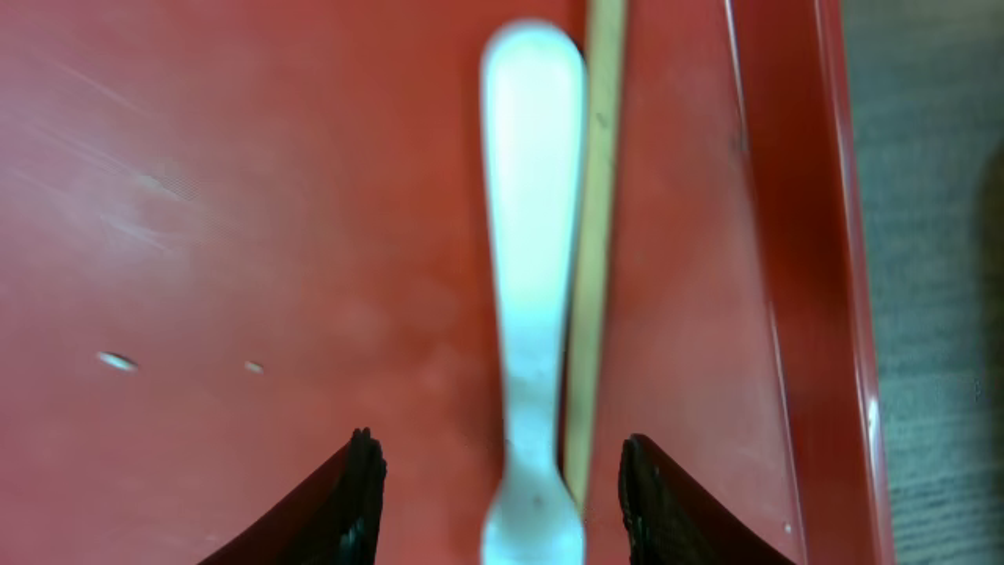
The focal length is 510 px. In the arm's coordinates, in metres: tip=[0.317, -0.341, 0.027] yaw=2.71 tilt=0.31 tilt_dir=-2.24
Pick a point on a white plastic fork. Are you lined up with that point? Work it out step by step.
White plastic fork: at (531, 314)
Going straight down, the gripper lands at: (489, 396)
Error right in the picture ≈ 0.009 m
Error up in the picture ≈ 0.023 m
Picture right, in the arm's axes = (cos(yaw), sin(yaw)) = (cos(2.71), sin(2.71)) = (-0.908, 0.418)
Picture up, in the arm's axes = (-sin(yaw), cos(yaw)) = (-0.418, -0.908)
Move = error right * picture right + error up * picture up = 0.009 * (-0.908, 0.418) + 0.023 * (-0.418, -0.908) = (-0.018, -0.017) m
Goal = tip + move = (0.317, -0.341) + (-0.018, -0.017) = (0.299, -0.358) m
Distance to move = sqrt((-0.018)^2 + (-0.017)^2) = 0.025 m
Lined up (within 0.02 m)? 0.025 >= 0.02, so no
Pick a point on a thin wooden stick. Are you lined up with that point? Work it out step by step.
Thin wooden stick: at (593, 269)
Going straight down, the gripper lands at: (489, 396)
Error right in the picture ≈ 0.024 m
Error up in the picture ≈ 0.033 m
Picture right, in the arm's axes = (cos(yaw), sin(yaw)) = (cos(2.71), sin(2.71)) = (-0.908, 0.418)
Picture up, in the arm's axes = (-sin(yaw), cos(yaw)) = (-0.418, -0.908)
Move = error right * picture right + error up * picture up = 0.024 * (-0.908, 0.418) + 0.033 * (-0.418, -0.908) = (-0.036, -0.020) m
Goal = tip + move = (0.317, -0.341) + (-0.036, -0.020) = (0.281, -0.361) m
Distance to move = sqrt((-0.036)^2 + (-0.020)^2) = 0.041 m
Lined up (within 0.02 m)? 0.041 >= 0.02, so no
